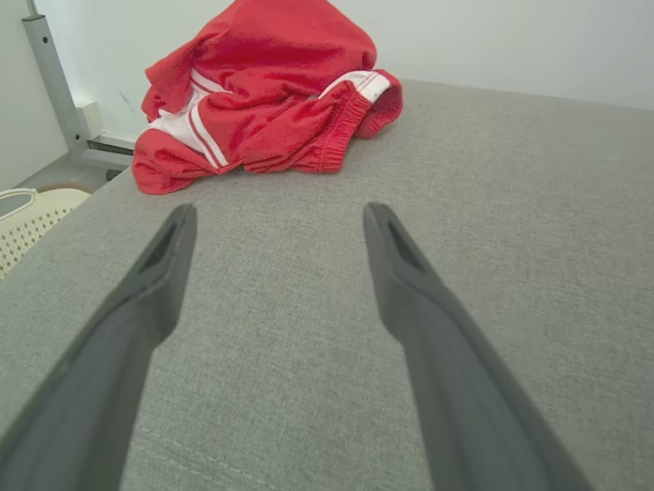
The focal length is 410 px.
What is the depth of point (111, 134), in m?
1.035
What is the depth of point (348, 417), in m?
0.199
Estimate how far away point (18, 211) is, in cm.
72.5
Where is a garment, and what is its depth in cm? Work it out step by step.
Position in the image: (268, 89)
Edges: (163, 193), (350, 21)
Apparent span = sqrt((350 - 163)^2 + (193 - 21)^2) = 254 px
Real span ≈ 22.6 cm
Depth = focal length * real span / apparent span = 410 * 22.6 / 254 = 36.5 cm
